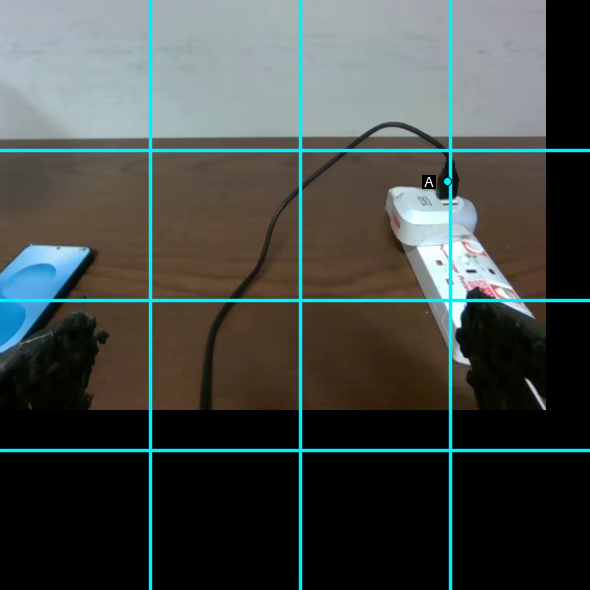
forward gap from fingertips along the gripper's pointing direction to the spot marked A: 23.0 centimeters
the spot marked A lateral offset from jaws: Right 15.9 centimeters
